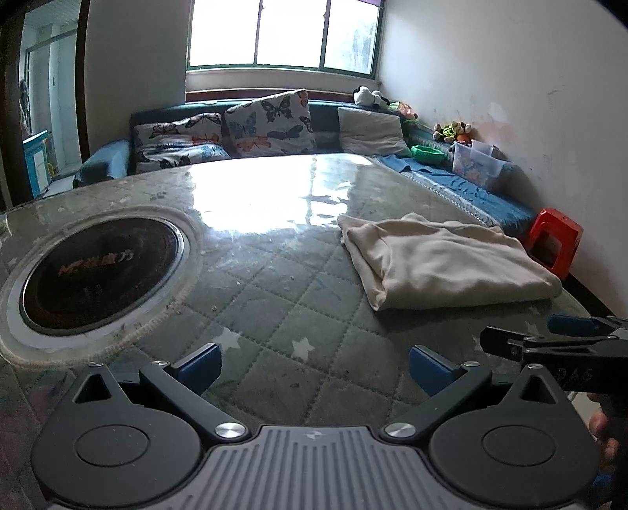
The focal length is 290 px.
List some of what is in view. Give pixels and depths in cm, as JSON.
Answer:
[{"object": "quilted table", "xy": [274, 282], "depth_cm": 28.0}, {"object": "folded cream garment", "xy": [447, 259], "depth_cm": 30.7}, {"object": "round black burner", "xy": [100, 270], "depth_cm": 26.7}]

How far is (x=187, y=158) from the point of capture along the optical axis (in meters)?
1.461

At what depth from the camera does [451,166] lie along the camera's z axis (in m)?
1.923

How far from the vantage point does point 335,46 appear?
2.318 meters

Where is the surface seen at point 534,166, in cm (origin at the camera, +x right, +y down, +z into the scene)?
(148.2, -75.5, 147.2)

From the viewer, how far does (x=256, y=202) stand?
422 mm

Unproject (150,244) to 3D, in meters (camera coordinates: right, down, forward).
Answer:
(-0.202, -0.040, 0.314)

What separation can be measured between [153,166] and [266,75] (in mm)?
1528

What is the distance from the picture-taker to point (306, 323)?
24.2cm

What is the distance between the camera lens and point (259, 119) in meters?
1.730

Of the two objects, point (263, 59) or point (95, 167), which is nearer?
point (95, 167)

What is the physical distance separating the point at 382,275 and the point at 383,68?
322.3cm

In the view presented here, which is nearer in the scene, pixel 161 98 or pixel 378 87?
pixel 161 98

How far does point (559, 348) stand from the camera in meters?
0.121

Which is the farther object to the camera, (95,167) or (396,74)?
(396,74)

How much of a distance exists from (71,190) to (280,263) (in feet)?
1.788

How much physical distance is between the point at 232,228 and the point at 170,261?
9.3 centimetres

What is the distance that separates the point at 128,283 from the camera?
25.7 centimetres
